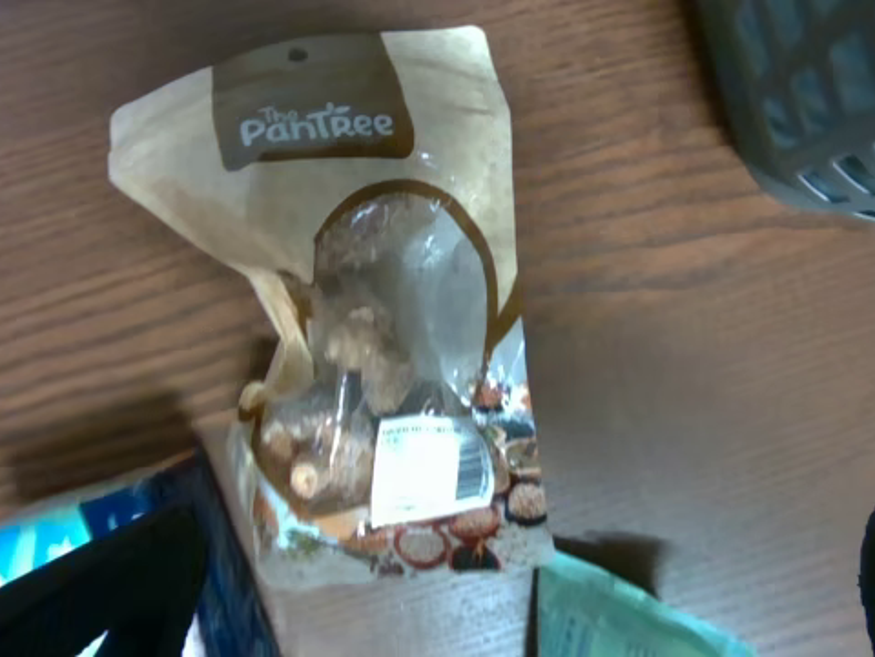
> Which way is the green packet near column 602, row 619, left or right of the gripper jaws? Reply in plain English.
The green packet near column 602, row 619 is positioned to the gripper's right.
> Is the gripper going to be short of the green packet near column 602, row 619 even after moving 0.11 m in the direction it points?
no
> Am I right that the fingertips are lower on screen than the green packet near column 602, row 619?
No.
